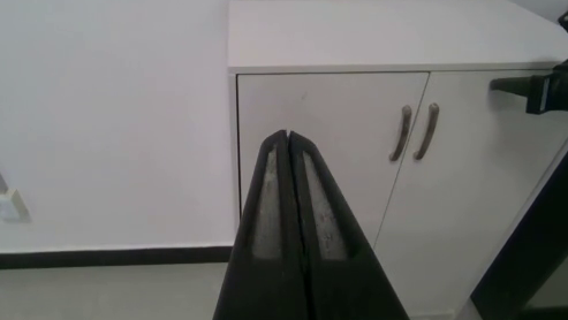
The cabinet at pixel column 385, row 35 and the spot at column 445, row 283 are 0.521 m apart.
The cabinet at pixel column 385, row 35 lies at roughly 0.508 m from the camera.
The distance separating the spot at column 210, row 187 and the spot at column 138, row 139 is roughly 0.200 m.
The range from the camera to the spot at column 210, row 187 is 0.879 m.
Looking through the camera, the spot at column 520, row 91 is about 0.441 m away.
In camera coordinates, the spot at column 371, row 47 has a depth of 0.470 m.
